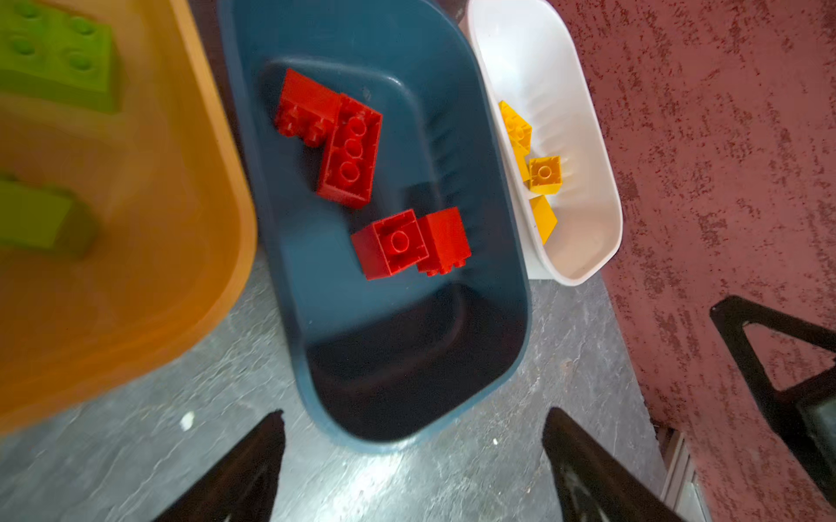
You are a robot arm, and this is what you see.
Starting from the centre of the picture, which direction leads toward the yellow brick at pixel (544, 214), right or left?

right

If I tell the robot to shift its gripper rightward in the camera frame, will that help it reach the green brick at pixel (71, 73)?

no

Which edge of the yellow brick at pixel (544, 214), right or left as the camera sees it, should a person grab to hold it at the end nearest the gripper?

left

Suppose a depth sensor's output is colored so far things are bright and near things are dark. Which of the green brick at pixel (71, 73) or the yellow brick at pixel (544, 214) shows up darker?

the green brick

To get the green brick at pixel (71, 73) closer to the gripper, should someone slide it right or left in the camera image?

right

